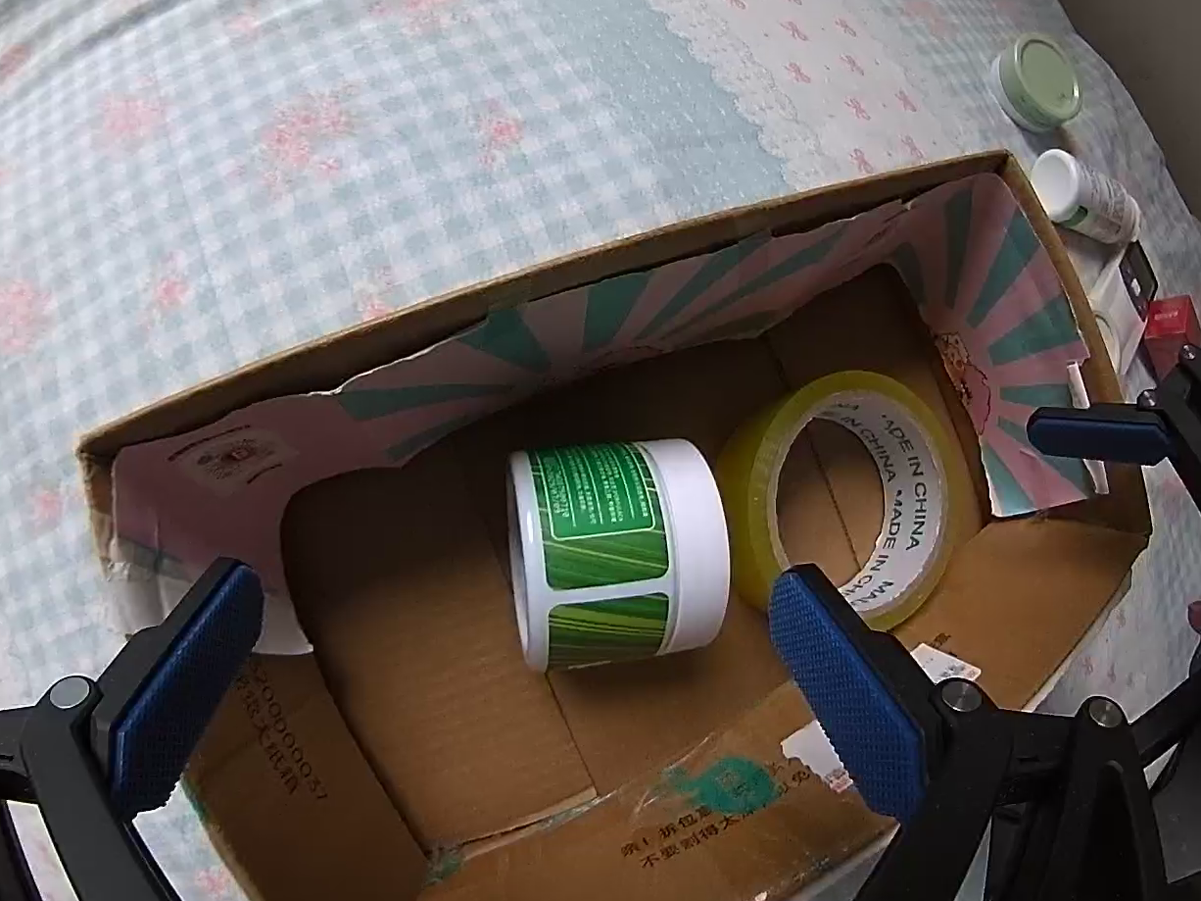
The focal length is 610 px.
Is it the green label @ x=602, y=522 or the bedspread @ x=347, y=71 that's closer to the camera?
green label
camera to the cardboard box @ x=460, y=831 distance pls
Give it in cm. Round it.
19
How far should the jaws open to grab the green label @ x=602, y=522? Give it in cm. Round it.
3
